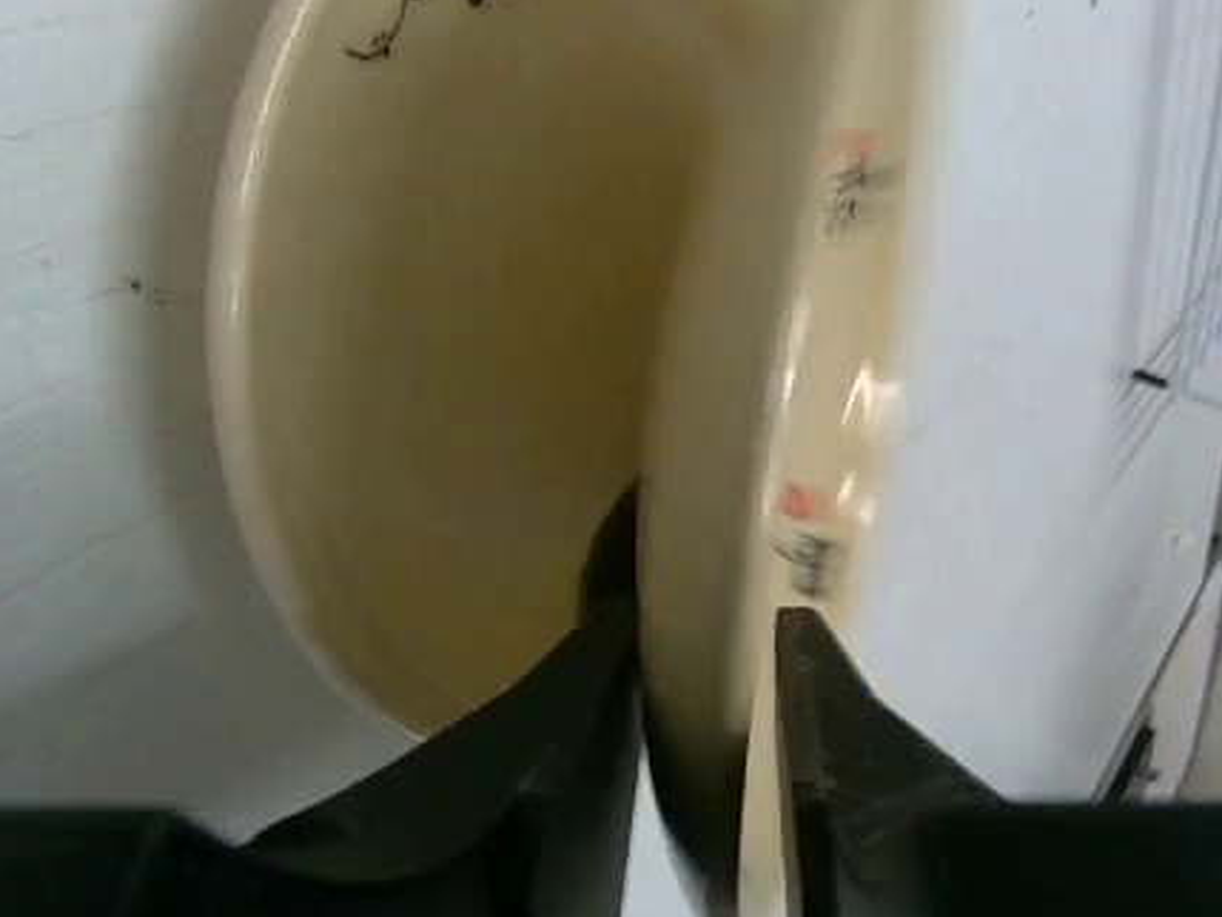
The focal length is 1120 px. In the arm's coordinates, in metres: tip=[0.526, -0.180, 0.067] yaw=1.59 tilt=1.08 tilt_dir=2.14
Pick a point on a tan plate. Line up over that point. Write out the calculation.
Tan plate: at (525, 9)
Going straight down, the gripper lands at: (474, 554)
Error right in the image ≈ 0.018 m
Error up in the image ≈ 0.077 m
Image right, in the arm's axes = (cos(yaw), sin(yaw)) = (cos(1.59), sin(1.59)) = (-0.019, 1.000)
Image up, in the arm's axes = (-sin(yaw), cos(yaw)) = (-1.000, -0.019)
Move = error right * image right + error up * image up = 0.018 * (-0.019, 1.000) + 0.077 * (-1.000, -0.019) = (-0.077, 0.017) m
Target = tip + move = (0.526, -0.180) + (-0.077, 0.017) = (0.449, -0.163) m
Length of the move = sqrt((-0.077)^2 + 0.017^2) = 0.079 m
Lined up before the move (within 0.02 m)? 0.079 >= 0.02, so no
